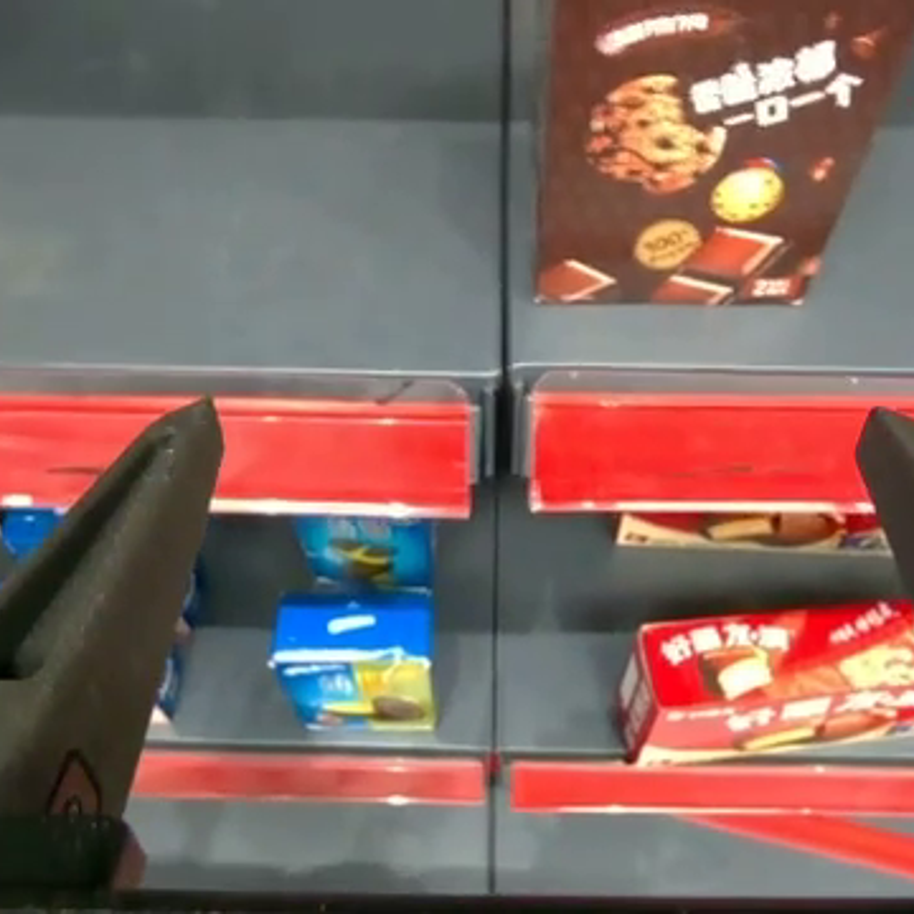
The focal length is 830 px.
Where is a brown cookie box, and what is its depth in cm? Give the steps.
Pixel: (712, 100)
Edge pixels: (542, 153), (864, 153)
Span in the image = 864 − 542 = 322 px
Physical span ≈ 8.5 cm
Depth = focal length × physical span ÷ span in the image = 830 × 8.5 ÷ 322 = 21.9 cm
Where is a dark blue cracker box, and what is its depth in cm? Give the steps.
Pixel: (351, 656)
Edge pixels: (270, 664), (430, 660)
Span in the image = √((430 − 270)² + (664 − 660)²) = 160 px
Physical span ≈ 9.4 cm
Depth = focal length × physical span ÷ span in the image = 830 × 9.4 ÷ 160 = 48.8 cm
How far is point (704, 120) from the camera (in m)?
0.21
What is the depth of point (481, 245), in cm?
28.3
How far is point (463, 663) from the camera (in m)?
0.60
